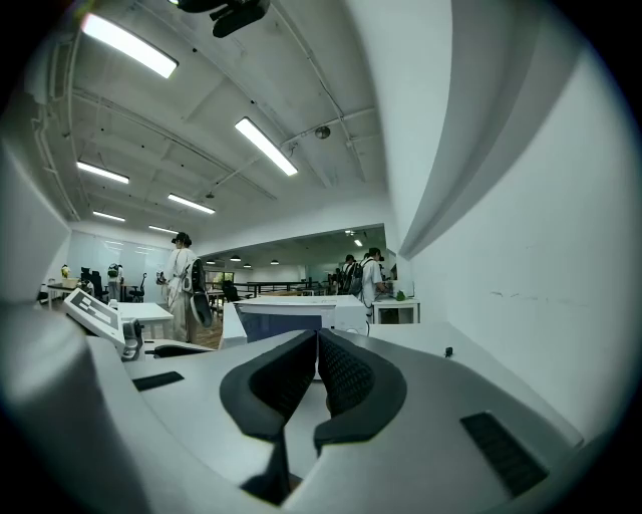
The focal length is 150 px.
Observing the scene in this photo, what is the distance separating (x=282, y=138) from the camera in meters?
2.129

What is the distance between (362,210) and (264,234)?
2.633 metres

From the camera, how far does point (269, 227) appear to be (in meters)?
3.952

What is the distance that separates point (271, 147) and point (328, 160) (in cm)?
118.9

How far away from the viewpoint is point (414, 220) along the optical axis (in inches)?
39.89

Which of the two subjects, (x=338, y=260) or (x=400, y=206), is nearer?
(x=400, y=206)

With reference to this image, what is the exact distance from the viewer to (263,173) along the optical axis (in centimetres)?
297.0

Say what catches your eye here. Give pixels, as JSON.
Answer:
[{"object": "microwave", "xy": [291, 315]}]

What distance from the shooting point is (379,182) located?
2.850m

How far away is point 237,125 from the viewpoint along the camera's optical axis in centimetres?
132.3

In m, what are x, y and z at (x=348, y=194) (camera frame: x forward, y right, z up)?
(3.121, 0.635, 1.286)

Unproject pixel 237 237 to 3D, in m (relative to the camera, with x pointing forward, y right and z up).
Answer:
(4.475, -2.605, 0.520)

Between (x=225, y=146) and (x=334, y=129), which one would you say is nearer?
(x=334, y=129)

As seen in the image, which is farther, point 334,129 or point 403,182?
point 334,129

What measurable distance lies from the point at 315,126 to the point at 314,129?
0.097ft

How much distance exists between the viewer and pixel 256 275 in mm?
5440

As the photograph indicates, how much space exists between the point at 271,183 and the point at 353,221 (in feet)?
6.985

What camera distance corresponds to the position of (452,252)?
2.337 feet
